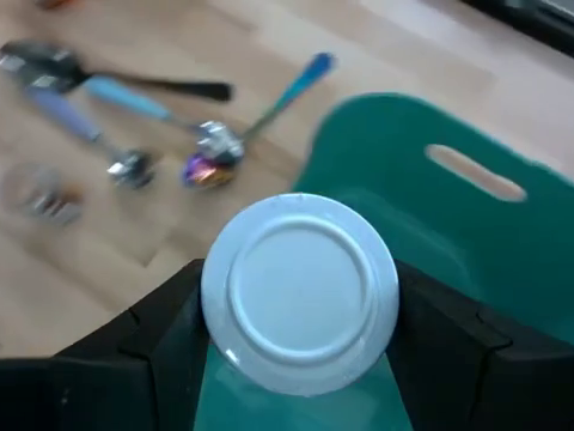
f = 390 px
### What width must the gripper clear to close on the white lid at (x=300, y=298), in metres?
Looks like 0.044 metres.

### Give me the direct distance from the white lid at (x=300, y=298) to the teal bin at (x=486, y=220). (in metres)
About 0.229 metres, straight-line.

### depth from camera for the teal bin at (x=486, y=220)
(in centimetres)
About 26.4 centimetres from the camera.

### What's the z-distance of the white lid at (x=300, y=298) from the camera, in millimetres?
It's about 85 millimetres away.

